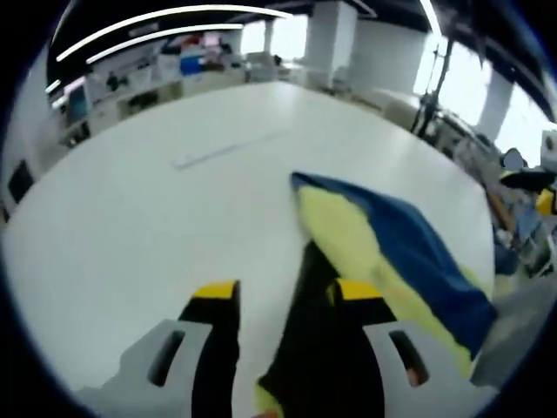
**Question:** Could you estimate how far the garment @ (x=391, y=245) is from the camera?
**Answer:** From the lens, the garment @ (x=391, y=245) is about 20.0cm away.

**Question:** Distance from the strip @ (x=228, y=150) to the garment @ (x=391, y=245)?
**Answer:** The direct distance between the garment @ (x=391, y=245) and the strip @ (x=228, y=150) works out to 31.4cm.

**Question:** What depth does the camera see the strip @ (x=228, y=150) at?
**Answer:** Looking through the camera, the strip @ (x=228, y=150) is about 33.2cm away.

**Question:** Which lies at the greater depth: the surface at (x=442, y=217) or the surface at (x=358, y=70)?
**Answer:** Out of the surface at (x=442, y=217) and the surface at (x=358, y=70), the one further from the camera is the surface at (x=358, y=70).

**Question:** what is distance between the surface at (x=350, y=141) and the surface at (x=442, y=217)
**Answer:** As the crow flies, the surface at (x=350, y=141) to the surface at (x=442, y=217) is 27.4cm.

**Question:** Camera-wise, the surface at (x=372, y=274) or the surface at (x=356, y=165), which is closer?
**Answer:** Checking the surface at (x=372, y=274) against the surface at (x=356, y=165), the one with less depth is the surface at (x=372, y=274).

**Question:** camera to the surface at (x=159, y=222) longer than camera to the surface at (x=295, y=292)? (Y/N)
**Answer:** Y

